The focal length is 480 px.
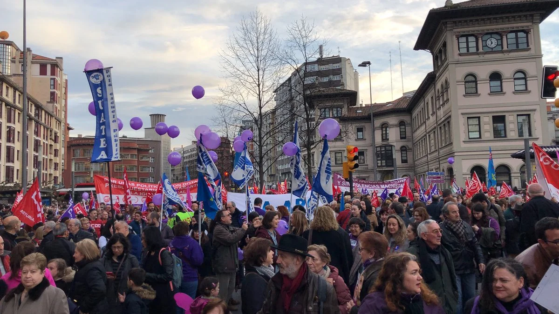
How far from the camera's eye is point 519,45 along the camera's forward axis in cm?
3975

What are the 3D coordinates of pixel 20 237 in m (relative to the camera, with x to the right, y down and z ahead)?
(-4.23, 1.32, 7.92)

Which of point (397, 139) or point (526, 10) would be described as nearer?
point (526, 10)

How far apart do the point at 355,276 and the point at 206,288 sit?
1.87 metres

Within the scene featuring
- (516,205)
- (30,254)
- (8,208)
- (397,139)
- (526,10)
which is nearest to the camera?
(30,254)

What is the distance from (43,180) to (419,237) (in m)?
76.5

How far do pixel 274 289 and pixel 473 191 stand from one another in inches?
706

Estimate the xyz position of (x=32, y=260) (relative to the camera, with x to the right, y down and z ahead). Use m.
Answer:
(-2.42, 1.02, 4.74)

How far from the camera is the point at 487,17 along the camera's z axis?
39.7 m

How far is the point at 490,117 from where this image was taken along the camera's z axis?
40531 millimetres

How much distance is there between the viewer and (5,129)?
57688 millimetres

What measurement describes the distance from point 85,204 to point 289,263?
2179 cm

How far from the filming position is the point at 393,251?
6.46m

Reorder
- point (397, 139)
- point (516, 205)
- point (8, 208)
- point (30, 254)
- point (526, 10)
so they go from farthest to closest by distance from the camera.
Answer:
point (397, 139), point (526, 10), point (8, 208), point (516, 205), point (30, 254)

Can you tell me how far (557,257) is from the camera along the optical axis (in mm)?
4473

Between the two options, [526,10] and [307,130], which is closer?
[307,130]

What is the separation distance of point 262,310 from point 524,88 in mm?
41551

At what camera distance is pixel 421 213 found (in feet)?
24.8

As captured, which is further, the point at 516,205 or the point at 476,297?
the point at 516,205

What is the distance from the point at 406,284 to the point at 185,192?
15216 millimetres

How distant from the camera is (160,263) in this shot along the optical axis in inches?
251

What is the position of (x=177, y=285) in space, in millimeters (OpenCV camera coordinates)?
(-1427, 1801, 6766)

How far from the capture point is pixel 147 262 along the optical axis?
6.45 metres
